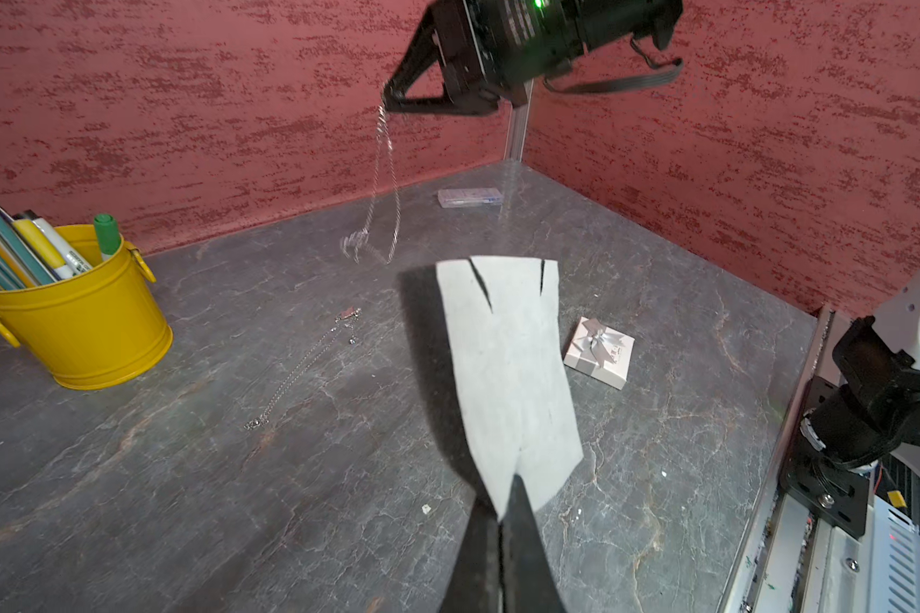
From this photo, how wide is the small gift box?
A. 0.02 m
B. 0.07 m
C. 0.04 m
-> B
